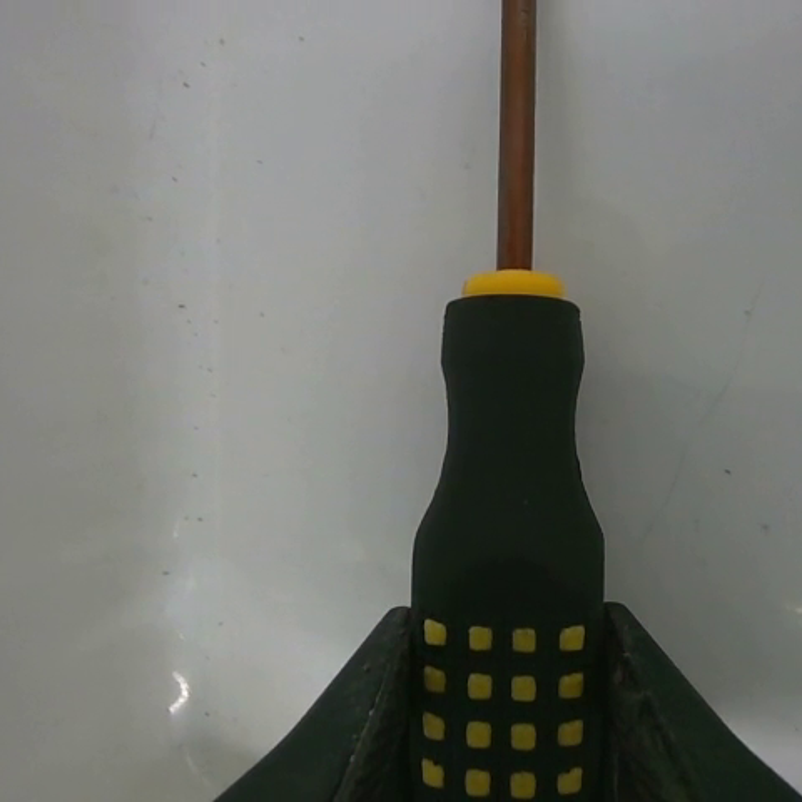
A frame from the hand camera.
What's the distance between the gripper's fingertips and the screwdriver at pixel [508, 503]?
30 millimetres in a straight line.
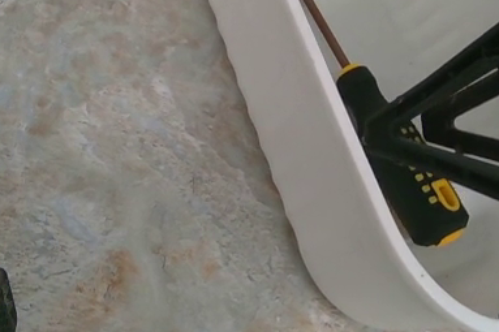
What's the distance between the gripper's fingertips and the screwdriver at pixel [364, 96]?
170 millimetres in a straight line.
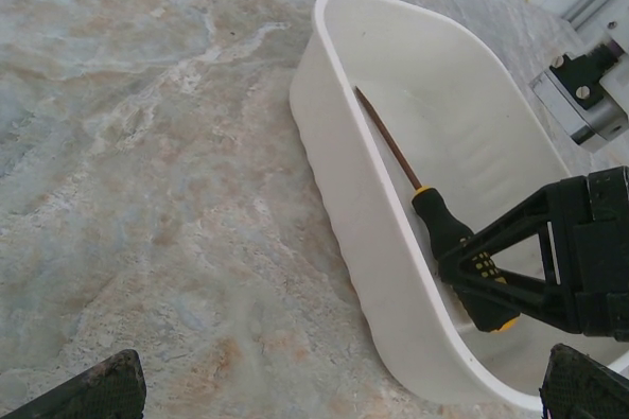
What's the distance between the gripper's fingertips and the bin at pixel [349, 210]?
122 millimetres in a straight line.
